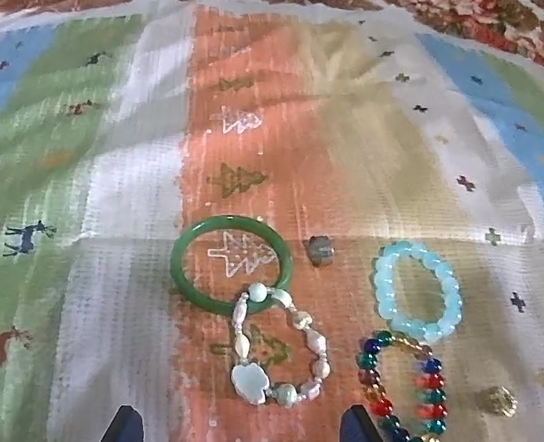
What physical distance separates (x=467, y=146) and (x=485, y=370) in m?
0.23

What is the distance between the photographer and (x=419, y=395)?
0.699ft

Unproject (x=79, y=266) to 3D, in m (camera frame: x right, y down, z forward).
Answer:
(-0.117, 0.024, 0.241)

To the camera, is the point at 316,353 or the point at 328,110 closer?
the point at 316,353

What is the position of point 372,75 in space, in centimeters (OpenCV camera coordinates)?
(11.2, -16.5, 45.1)

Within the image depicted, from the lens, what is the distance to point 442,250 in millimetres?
286

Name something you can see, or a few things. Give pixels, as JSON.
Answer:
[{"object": "green bangle", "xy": [231, 263]}, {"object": "white shell bracelet", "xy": [278, 357]}, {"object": "multicolour bead bracelet", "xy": [405, 398]}, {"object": "small dark ring", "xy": [318, 250]}, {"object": "pale blue bead bracelet", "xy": [417, 291]}]

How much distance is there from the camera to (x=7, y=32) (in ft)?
1.59

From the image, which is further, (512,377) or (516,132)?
(516,132)

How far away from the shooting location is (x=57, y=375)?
0.19m

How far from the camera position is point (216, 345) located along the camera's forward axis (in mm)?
219

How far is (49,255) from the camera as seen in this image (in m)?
0.24

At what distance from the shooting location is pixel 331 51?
481mm

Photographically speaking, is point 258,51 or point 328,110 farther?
point 258,51

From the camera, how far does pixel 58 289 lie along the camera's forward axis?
0.747 ft

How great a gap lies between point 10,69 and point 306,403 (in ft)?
1.55

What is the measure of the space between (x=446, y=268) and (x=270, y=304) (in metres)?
0.13

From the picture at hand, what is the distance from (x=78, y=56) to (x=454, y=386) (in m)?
0.47
